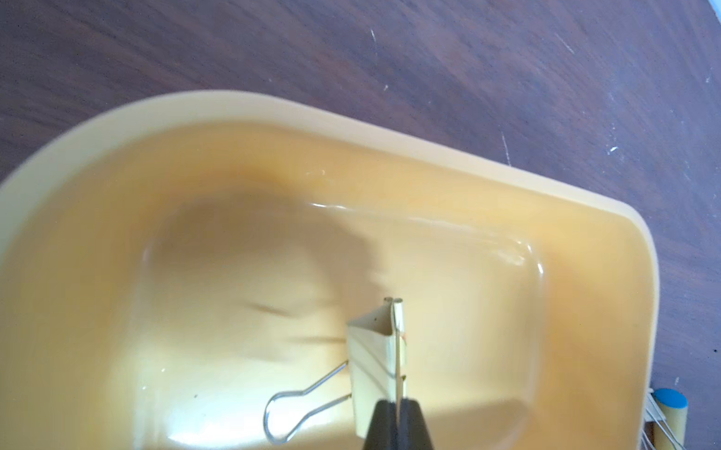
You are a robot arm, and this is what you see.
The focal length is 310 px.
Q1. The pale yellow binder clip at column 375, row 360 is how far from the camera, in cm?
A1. Estimated at 11.8 cm.

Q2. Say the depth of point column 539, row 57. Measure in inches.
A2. Approximately 7.6 in.

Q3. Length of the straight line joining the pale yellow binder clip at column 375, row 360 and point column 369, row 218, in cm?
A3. Close to 6.1 cm.

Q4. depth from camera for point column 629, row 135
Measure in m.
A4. Roughly 0.241 m from the viewpoint.

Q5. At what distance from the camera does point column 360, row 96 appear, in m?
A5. 0.149 m, roughly.

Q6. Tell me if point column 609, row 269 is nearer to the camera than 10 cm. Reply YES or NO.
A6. NO

